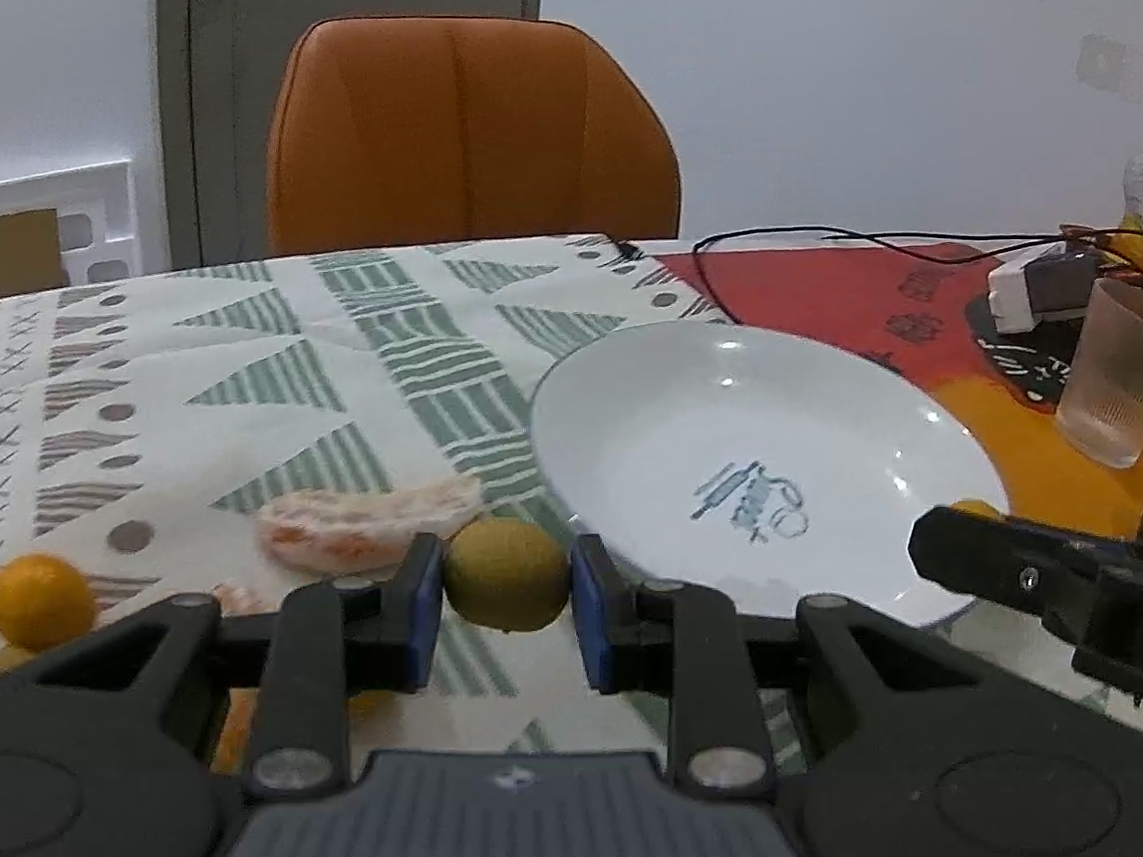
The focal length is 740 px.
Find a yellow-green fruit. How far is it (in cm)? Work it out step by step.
Position in the image: (505, 580)
Opposite edges: (504, 630), (510, 519)
Span in pixels = sqrt((510 - 504)^2 + (630 - 519)^2) = 111 px
Physical span: about 2.3 cm
Depth = focal length * physical span / span in pixels = 740 * 2.3 / 111 = 15.3 cm
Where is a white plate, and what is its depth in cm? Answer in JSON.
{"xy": [770, 467], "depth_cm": 32.7}
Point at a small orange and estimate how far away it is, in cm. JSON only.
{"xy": [40, 598], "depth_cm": 19.1}
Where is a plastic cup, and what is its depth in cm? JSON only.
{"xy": [1136, 355], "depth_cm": 32.4}
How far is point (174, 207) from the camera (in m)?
1.547
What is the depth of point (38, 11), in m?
1.201
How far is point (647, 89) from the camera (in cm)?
134.8
